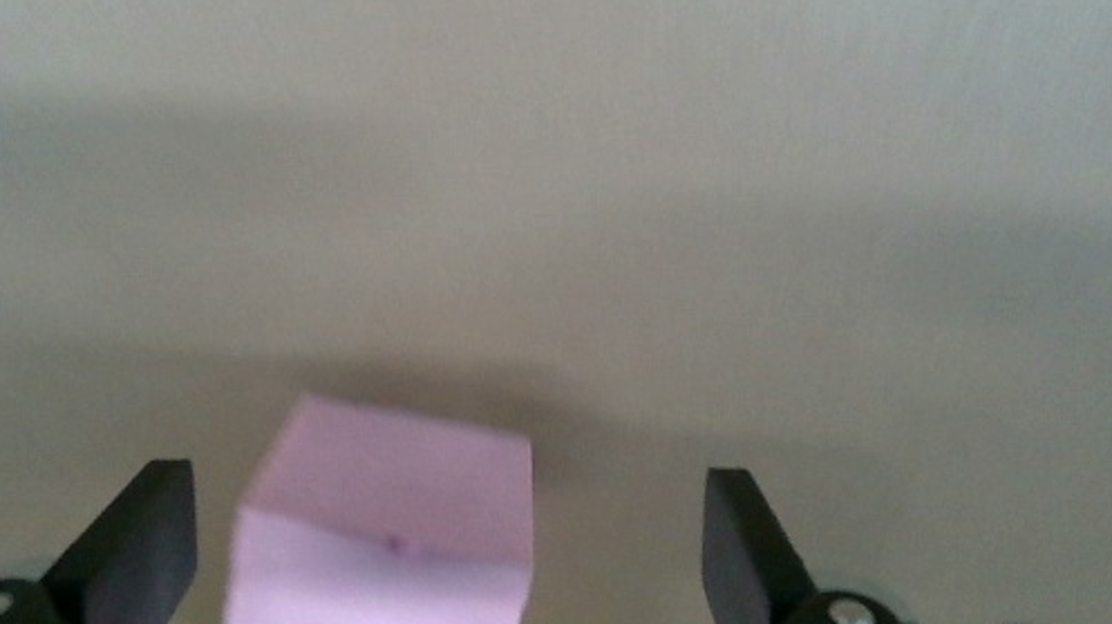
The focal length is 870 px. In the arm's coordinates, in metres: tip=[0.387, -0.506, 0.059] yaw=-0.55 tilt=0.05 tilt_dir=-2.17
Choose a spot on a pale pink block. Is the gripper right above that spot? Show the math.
Pale pink block: pixel (383, 560)
Where the gripper would land: (467, 388)
Offset right in the picture ≈ -0.014 m
Offset up in the picture ≈ -0.013 m
Picture right, in the arm's axes = (cos(yaw), sin(yaw)) = (cos(-0.55), sin(-0.55)) = (0.853, -0.523)
Picture up, in the arm's axes = (-sin(yaw), cos(yaw)) = (0.523, 0.853)
Move = offset right · picture right + offset up · picture up = -0.014 · (0.853, -0.523) + (-0.013) · (0.523, 0.853) = (-0.019, -0.004) m
Target = tip + move = (0.387, -0.506) + (-0.019, -0.004) = (0.368, -0.510) m
Length of the move = √((-0.019)² + (-0.004)²) = 0.019 m
Lined up (within 0.02 m)? 0.019 < 0.02, so yes
